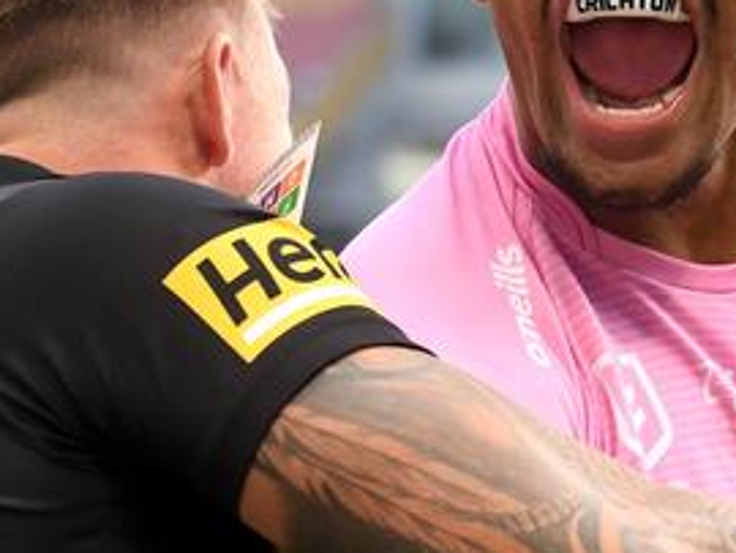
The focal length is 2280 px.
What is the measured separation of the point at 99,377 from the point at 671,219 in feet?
2.71

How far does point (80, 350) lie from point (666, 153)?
0.80 meters

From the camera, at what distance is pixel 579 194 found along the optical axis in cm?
272

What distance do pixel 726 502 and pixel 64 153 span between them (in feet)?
2.80

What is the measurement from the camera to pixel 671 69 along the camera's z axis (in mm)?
2698

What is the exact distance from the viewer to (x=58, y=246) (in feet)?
7.50

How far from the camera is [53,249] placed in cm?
229

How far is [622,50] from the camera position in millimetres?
2691

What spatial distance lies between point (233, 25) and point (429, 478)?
820 millimetres

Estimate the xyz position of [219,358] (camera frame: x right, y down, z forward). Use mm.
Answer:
(-141, 78, 2203)

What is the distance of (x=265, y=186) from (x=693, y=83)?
53cm

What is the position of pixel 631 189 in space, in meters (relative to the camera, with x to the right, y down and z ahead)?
(0.31, -0.10, 2.69)

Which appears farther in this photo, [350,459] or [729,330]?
[729,330]

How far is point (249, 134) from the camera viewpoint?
2.79m

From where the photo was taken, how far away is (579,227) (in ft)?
8.93

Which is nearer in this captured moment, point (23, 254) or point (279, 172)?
point (23, 254)

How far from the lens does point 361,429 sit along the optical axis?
7.13ft

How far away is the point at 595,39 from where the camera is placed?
269 centimetres

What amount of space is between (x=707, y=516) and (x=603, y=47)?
66 centimetres

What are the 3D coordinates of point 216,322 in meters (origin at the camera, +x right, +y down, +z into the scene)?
(-0.14, 0.04, 2.21)

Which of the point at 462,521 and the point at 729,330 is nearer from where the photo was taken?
the point at 462,521
